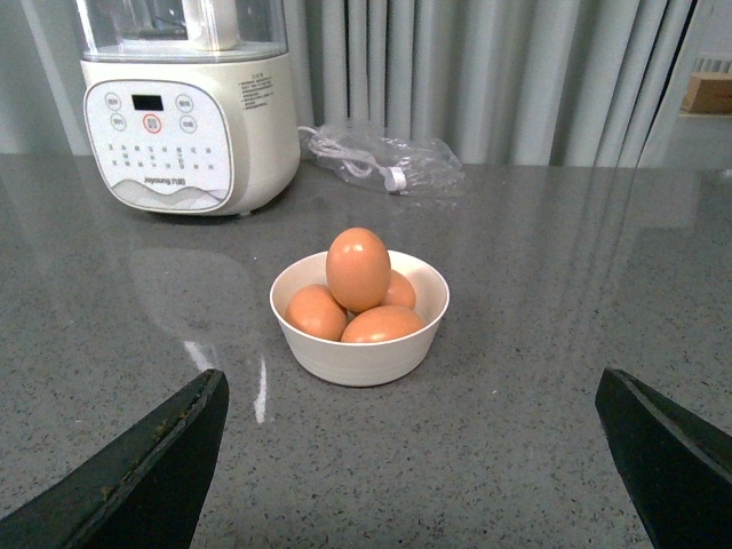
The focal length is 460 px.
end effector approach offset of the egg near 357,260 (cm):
17.4
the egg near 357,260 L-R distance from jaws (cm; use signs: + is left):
1.4
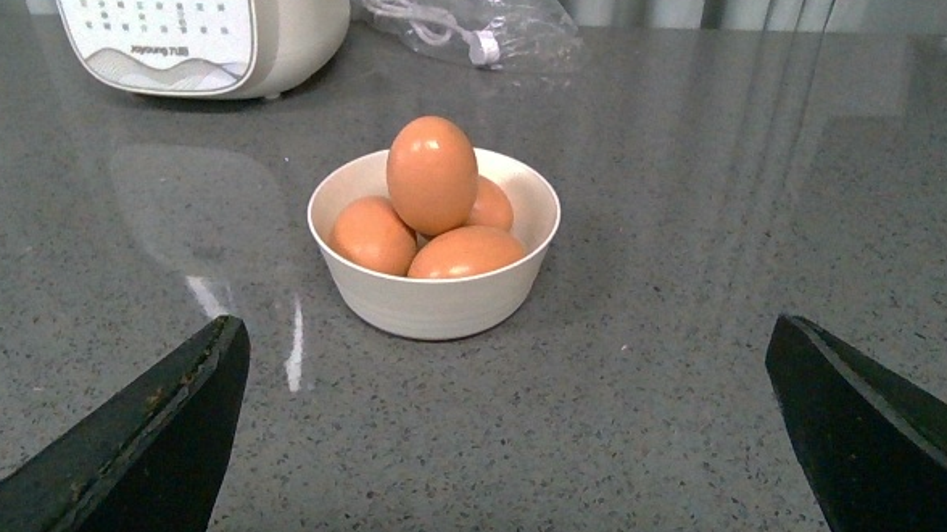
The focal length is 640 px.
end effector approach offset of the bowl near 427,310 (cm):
13.2
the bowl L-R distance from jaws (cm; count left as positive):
1.5
